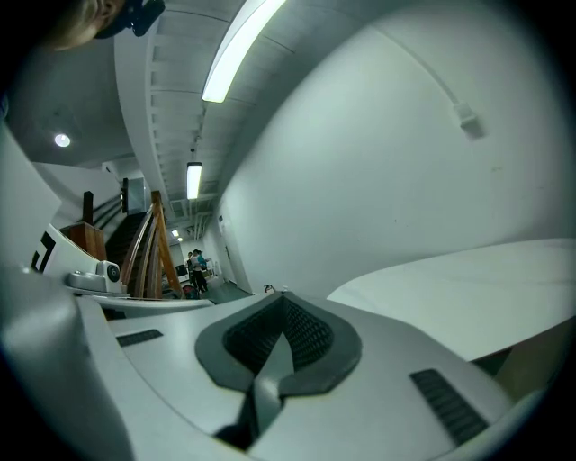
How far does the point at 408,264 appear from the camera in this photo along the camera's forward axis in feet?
1.719

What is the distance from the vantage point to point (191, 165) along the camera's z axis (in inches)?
56.16

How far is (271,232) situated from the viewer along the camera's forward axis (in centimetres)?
149.7

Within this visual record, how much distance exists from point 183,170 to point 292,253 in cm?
220.6

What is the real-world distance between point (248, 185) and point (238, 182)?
36.5 cm

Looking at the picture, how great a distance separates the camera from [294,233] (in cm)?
120.5

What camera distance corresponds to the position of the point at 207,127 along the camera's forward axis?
129.4 cm

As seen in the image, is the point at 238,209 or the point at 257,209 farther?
the point at 238,209

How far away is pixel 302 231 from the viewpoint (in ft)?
3.686

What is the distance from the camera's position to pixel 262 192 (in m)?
1.459

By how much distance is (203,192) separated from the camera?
2.779 metres

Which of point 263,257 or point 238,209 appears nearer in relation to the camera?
point 263,257

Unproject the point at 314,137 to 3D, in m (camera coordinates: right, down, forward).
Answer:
(0.181, -0.617, 0.828)

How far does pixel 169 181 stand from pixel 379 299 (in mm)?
3051

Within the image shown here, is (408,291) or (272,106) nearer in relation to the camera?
(408,291)

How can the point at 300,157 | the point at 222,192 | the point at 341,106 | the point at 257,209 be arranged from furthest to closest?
the point at 222,192 > the point at 257,209 > the point at 300,157 > the point at 341,106

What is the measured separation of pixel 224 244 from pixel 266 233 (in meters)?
2.203

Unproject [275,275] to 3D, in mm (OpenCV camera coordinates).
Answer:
(-153, 599, 1630)

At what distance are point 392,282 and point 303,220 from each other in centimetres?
75.6

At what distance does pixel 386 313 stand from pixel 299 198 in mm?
926

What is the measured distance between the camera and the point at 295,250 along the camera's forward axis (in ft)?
4.080

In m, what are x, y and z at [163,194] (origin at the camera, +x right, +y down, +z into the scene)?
(-2.281, -0.601, 1.929)

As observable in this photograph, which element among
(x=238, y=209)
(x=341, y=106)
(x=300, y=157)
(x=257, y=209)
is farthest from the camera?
(x=238, y=209)
